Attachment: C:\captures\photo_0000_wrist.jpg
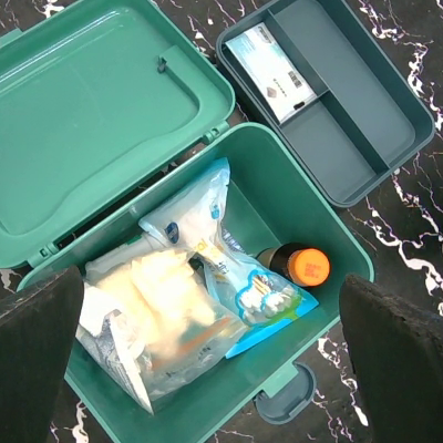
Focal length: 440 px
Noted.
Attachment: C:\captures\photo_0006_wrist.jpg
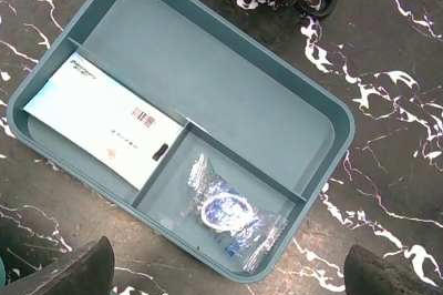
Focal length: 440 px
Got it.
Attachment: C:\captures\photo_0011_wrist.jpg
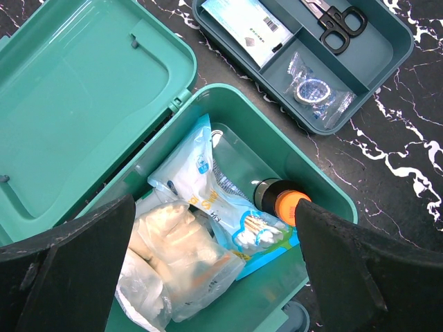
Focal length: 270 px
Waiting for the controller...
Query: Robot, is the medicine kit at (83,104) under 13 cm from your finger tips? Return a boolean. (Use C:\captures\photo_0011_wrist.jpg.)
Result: False
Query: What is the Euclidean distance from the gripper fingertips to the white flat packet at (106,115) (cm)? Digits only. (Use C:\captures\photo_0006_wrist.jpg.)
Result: 20.7
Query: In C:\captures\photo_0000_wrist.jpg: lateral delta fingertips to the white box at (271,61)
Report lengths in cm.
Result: 6.0 right
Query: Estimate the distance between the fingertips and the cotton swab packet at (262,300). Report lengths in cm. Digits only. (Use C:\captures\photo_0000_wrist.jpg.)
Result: 21.2
